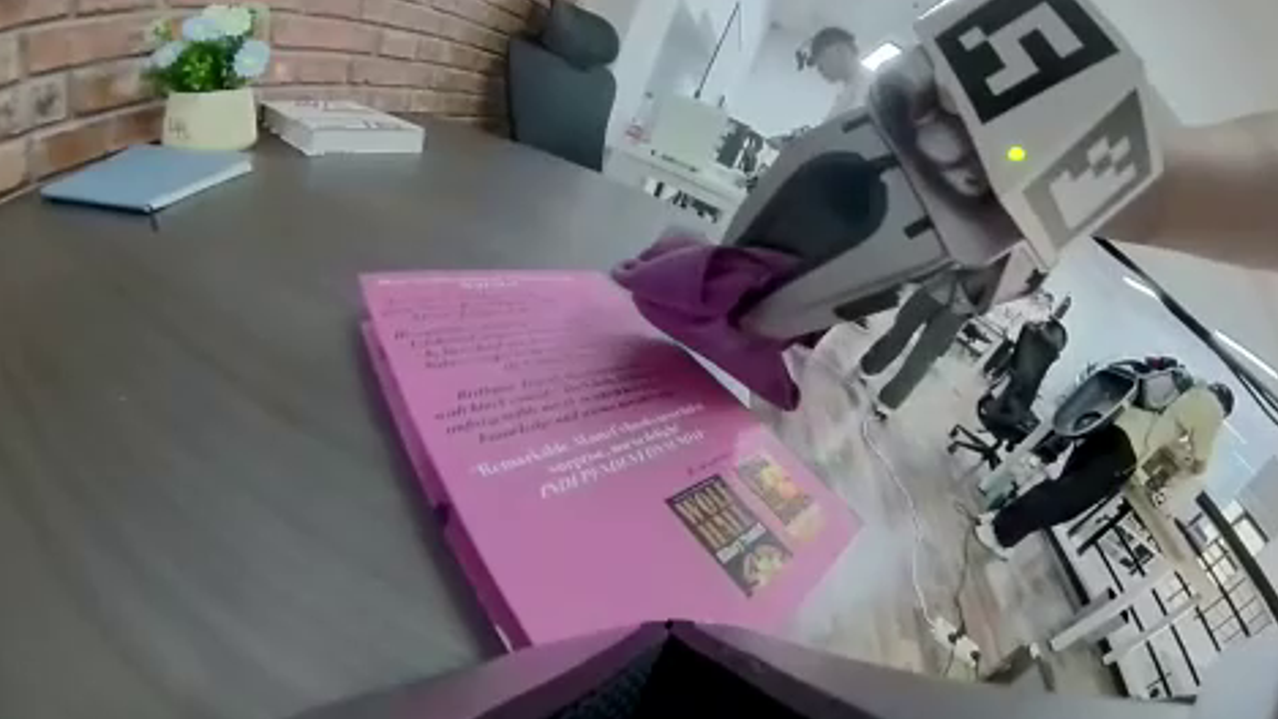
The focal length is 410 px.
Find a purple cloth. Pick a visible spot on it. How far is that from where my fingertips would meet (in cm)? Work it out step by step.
Where the fingertips would meet: at (687, 610), depth ≈ 11.0 cm
Purple cloth: at (685, 284), depth ≈ 17.1 cm
Ahead = object depth - fingertip depth = 17.1 - 11.0 = 6.1 cm
Right of the fingertips ≈ 0.3 cm
Down from the fingertips ≈ -11.2 cm
Total distance = sqrt(ahead^2 + right^2 + down^2) = sqrt(6.1^2 + 0.3^2 + (-11.2)^2) = 12.8 cm
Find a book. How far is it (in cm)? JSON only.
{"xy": [600, 483], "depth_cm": 14.6}
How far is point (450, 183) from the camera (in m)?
0.420
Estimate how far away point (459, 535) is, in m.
0.135
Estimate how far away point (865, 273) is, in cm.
15.3
